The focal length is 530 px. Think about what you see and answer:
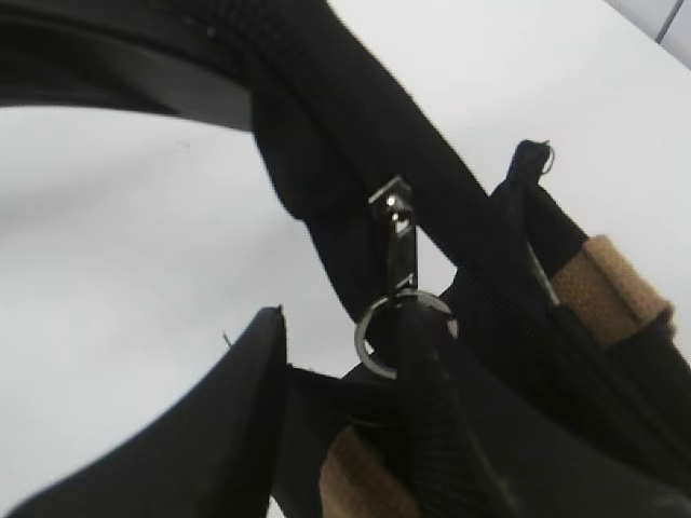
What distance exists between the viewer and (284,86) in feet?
0.30

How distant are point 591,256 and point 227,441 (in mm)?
92

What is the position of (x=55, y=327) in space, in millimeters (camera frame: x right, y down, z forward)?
(-195, 59, 356)

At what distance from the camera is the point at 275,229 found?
1.194 feet

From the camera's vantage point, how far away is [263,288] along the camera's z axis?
347 mm

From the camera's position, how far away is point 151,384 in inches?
12.99

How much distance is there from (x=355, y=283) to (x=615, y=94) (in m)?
0.34

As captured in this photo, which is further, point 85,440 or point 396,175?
point 85,440

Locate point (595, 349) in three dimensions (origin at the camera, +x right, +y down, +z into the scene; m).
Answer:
(0.054, 0.024, 0.116)

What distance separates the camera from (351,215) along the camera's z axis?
0.353ft

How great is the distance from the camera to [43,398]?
33.6 cm

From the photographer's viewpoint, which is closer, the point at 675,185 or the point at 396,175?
the point at 396,175

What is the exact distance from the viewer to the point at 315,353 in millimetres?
324

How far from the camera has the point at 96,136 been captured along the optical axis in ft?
1.39

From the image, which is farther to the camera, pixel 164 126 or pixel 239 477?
pixel 164 126

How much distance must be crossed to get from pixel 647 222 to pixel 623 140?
0.06m

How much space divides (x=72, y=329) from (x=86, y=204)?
9.6 cm

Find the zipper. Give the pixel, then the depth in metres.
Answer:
(402,243), 0.106 metres
